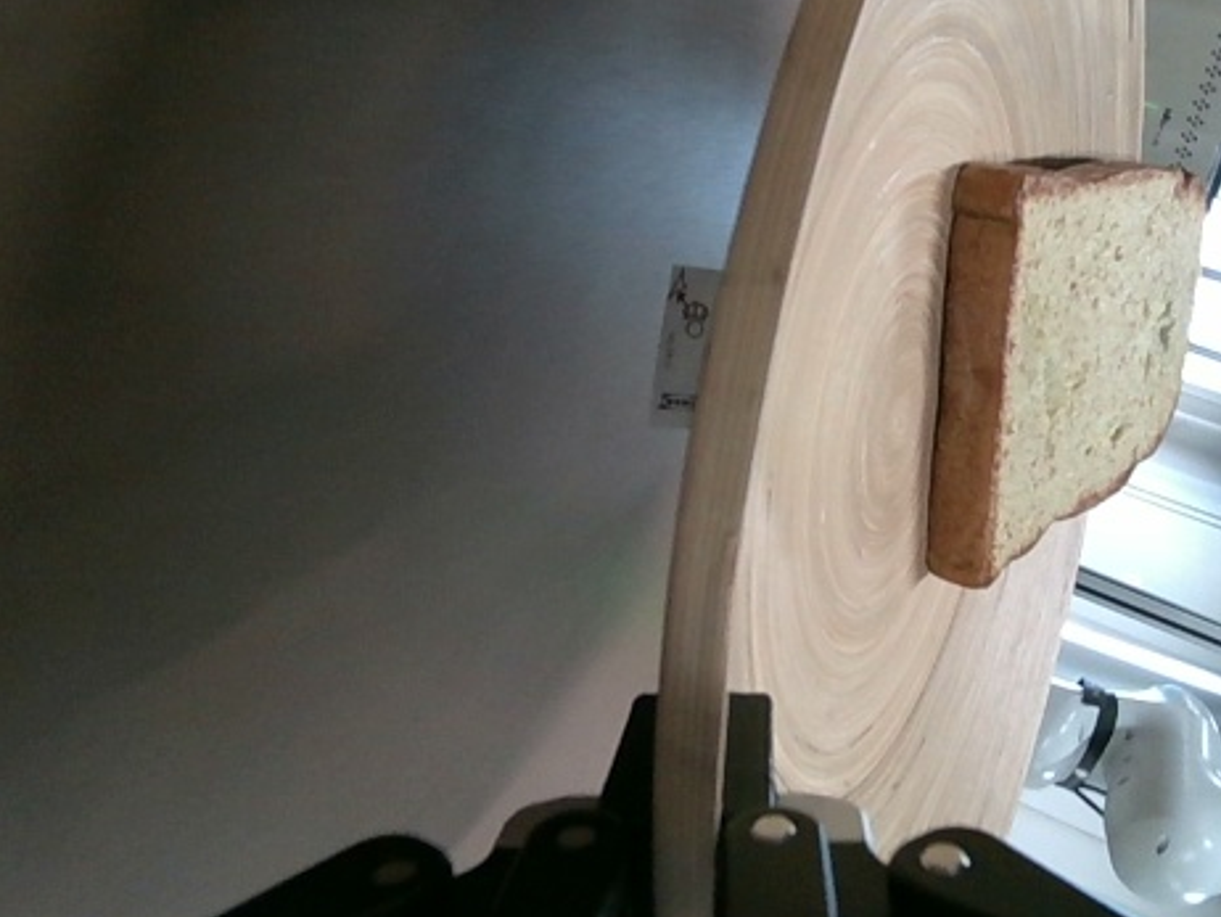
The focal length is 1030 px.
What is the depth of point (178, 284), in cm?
14.7
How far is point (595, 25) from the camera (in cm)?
23.0
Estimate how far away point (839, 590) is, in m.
0.24
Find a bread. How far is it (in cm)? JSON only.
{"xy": [1071, 260], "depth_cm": 28.2}
